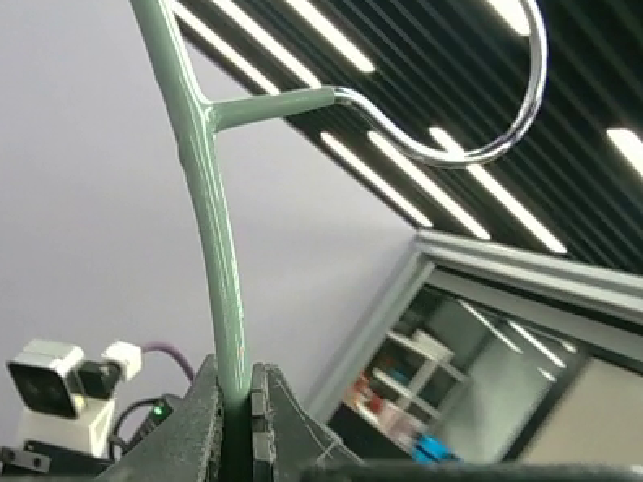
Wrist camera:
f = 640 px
Operator: Which sits closer to the camera, the spot at pixel (205, 401) or the spot at pixel (195, 354), in this frame?
[1] the spot at pixel (205, 401)
[2] the spot at pixel (195, 354)
Robot: 1
Operator: Is the spot at pixel (591, 390) nearer the camera than the spot at pixel (448, 119), or is it the reverse?
[1] the spot at pixel (591, 390)
[2] the spot at pixel (448, 119)
Robot: 2
Operator: Please estimate how far the spot at pixel (453, 81) lies from the spot at pixel (448, 119).
[1] 0.35 metres
[2] 0.22 metres
Robot: 1
Operator: Work out how far the spot at pixel (453, 81) is from the camera's viewpoint.
[1] 1.70 metres
[2] 5.48 metres
[3] 3.05 metres
[4] 0.94 metres
Robot: 3
Operator: What's the as-the-crow-flies distance from the spot at pixel (73, 197) to the spot at pixel (577, 378)?
[1] 0.69 metres
[2] 1.25 metres
[3] 4.16 metres
[4] 2.28 metres
Robot: 3
Operator: If you stretched a string from the spot at pixel (205, 401) straight to the spot at pixel (591, 390), how long would it be?
[1] 4.49 metres
[2] 2.80 metres
Robot: 1
Operator: The spot at pixel (73, 197) — depth?
[1] 0.22 metres
[2] 0.68 metres
[3] 0.39 metres
Robot: 2
Operator: Less than 2 metres from the camera: is that where the spot at pixel (577, 378) is?
[1] Yes
[2] No
Robot: 2
